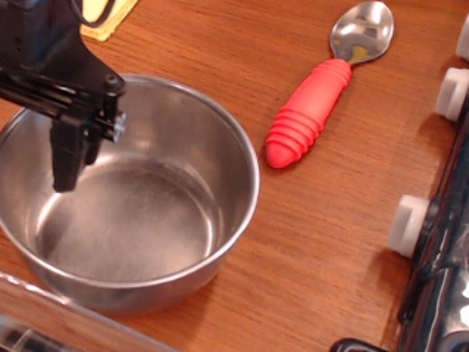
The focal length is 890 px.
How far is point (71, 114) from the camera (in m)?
0.378
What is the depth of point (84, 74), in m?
0.375
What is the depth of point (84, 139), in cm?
38.5
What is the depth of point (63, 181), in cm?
40.5
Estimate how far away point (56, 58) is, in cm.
38.2
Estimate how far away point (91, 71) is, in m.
0.376
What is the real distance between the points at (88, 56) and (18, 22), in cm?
3.8
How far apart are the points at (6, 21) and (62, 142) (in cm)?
5.9
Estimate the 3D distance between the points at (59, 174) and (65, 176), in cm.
0.3
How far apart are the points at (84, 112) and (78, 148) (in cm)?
1.7
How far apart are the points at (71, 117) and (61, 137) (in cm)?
1.3
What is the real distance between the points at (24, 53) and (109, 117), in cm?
4.5
